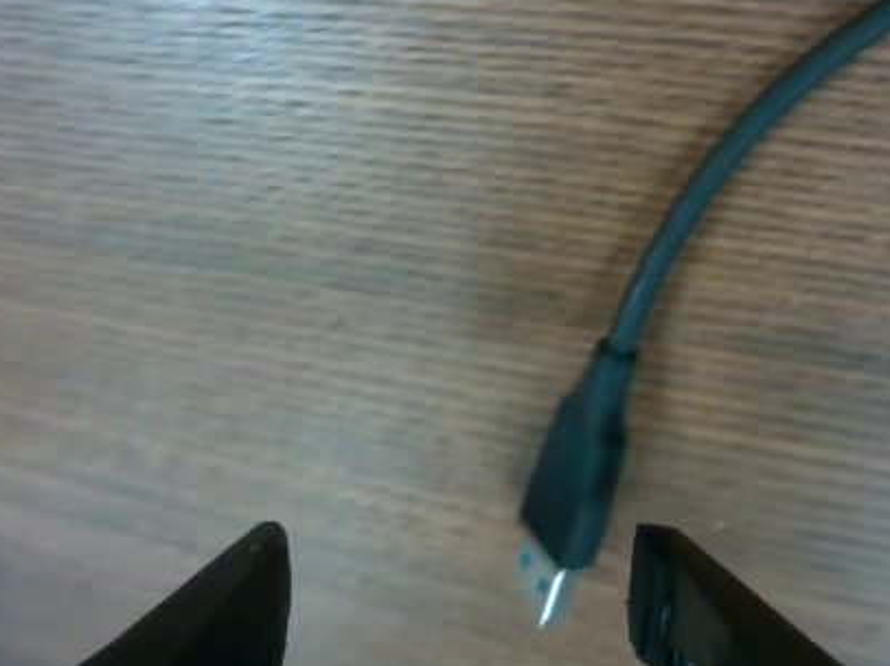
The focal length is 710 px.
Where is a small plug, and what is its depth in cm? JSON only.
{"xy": [568, 500], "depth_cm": 12.0}
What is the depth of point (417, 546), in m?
0.137
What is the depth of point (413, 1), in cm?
10.3
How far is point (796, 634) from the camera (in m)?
0.065
